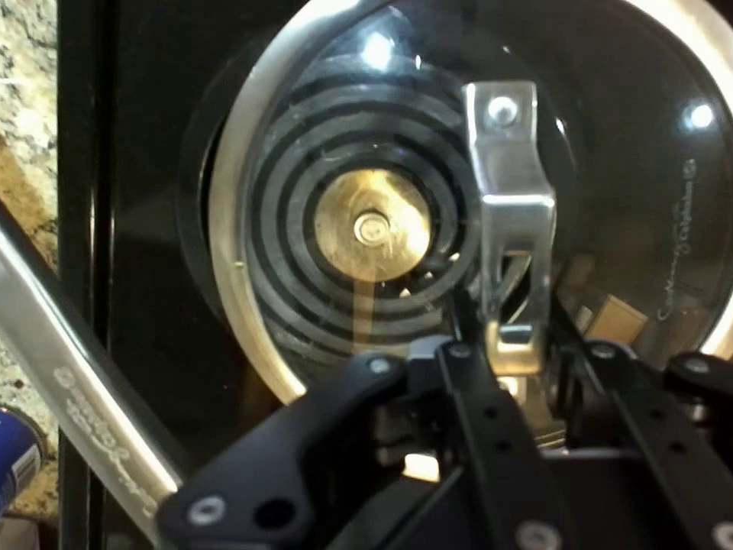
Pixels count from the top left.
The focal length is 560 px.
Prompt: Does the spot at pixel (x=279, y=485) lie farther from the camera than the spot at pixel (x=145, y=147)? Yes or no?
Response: No

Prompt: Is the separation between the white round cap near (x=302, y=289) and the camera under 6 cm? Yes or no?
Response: There isn't a white round cap in this view.

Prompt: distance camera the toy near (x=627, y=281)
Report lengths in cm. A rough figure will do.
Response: I can't see the toy here.

